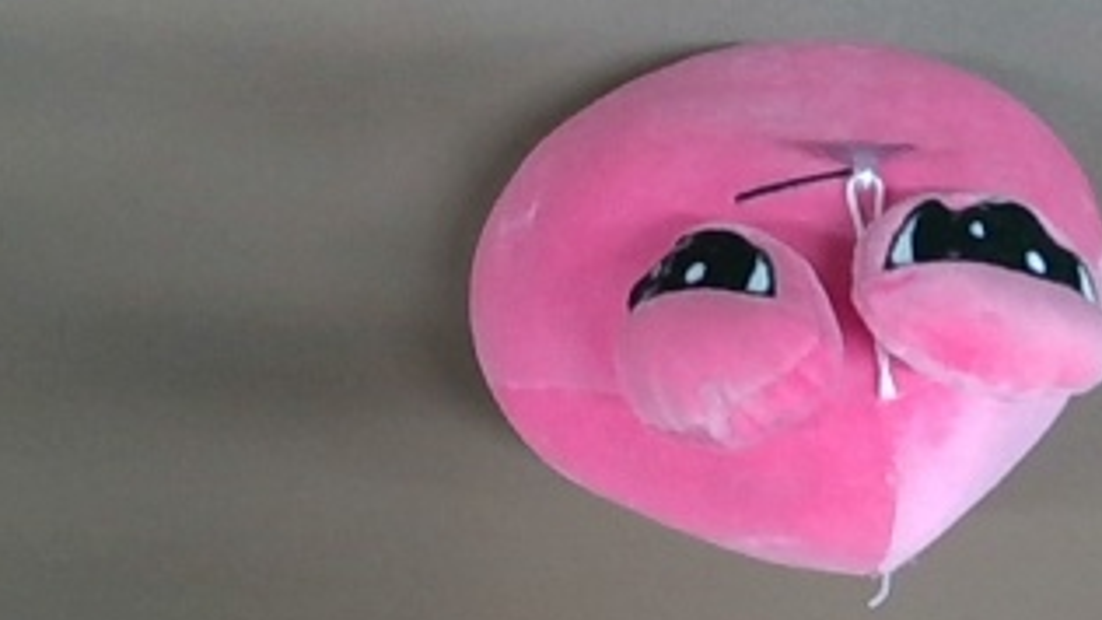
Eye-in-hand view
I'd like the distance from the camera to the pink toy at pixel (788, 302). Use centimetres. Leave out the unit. 29.0
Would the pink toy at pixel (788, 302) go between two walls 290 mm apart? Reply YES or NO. YES
